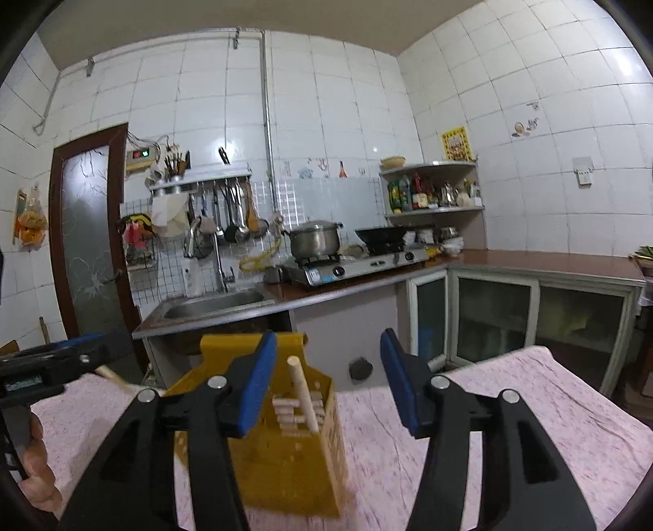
Q1. Distance of the yellow perforated utensil holder at (286, 471) from the lens?
Options: 0.134 m | 0.048 m | 0.081 m
A1. 0.134 m

Q2. Not the length, the width: how wide is the pot at (316, 238)?
Options: 0.232 m | 0.116 m
A2. 0.232 m

